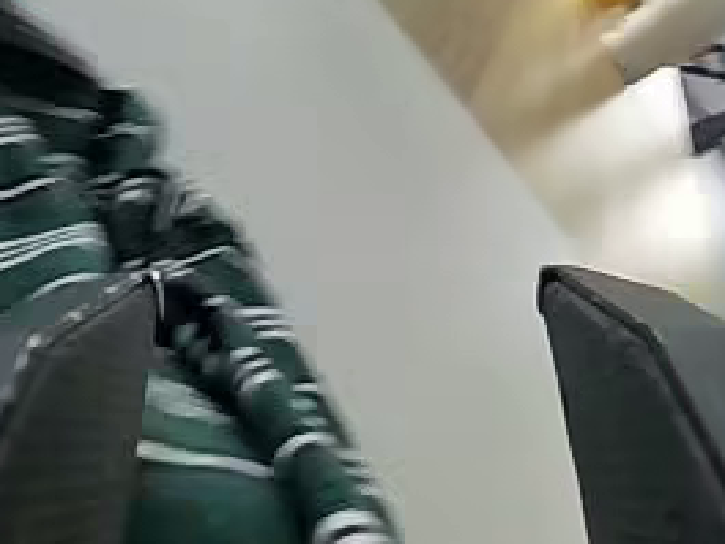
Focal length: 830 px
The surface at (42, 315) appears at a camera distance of 8 cm.
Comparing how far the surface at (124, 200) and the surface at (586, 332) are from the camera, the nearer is the surface at (586, 332).
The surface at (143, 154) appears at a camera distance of 22 cm.
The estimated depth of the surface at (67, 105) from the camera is 20 cm.
